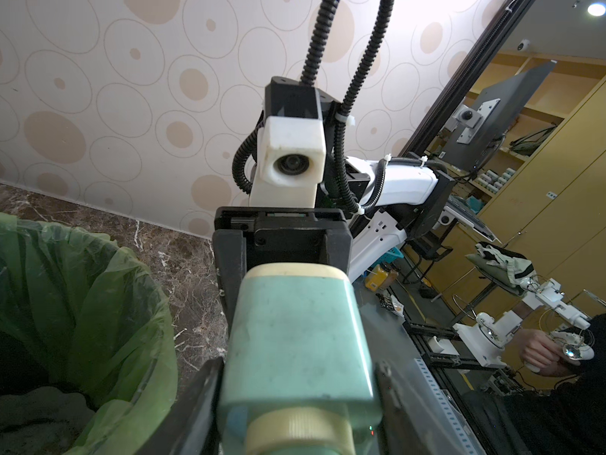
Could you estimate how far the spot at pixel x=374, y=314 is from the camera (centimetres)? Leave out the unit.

82.9

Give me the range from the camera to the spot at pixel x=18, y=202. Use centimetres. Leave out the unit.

48.5

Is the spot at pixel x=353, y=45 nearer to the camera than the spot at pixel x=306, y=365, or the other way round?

spot at pixel x=306, y=365

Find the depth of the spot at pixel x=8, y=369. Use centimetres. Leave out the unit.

25.4

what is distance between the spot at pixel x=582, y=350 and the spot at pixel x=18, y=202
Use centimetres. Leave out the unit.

139.5

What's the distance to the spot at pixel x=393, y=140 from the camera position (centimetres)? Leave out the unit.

73.5

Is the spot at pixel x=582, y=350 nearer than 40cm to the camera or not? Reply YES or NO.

NO.

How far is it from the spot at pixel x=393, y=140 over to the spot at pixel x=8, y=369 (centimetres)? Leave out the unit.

82.8

